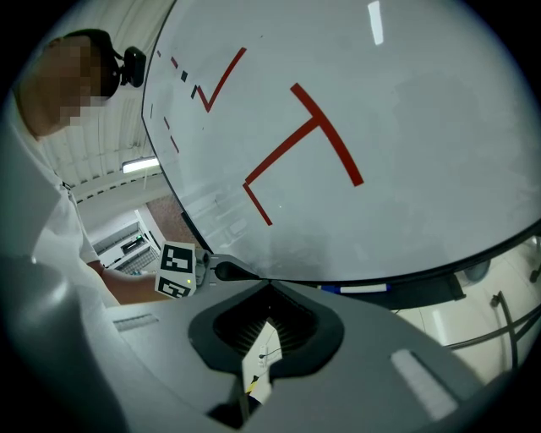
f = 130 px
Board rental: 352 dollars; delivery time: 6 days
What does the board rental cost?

The board rental costs 352 dollars.

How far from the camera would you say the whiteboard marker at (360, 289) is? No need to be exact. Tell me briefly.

Roughly 15 cm from the viewpoint.

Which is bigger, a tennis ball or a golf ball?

A tennis ball

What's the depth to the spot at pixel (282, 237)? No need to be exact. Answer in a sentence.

The depth is 21 cm.

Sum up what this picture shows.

It shows a person in a white top beside a large white board with red lines, seen through a fisheye lens.

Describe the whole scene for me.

A wide fisheye view shows a large white board with several red lines on it, seen from just above a grey and black device. On the left is a person in a white top with a blurred face and black headgear. A cube with black and white square patterns is near the person's arm, and the floor is light tile on the right.

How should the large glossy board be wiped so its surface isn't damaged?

Wipe it gently with a soft, clean cloth and avoid anything abrasive.

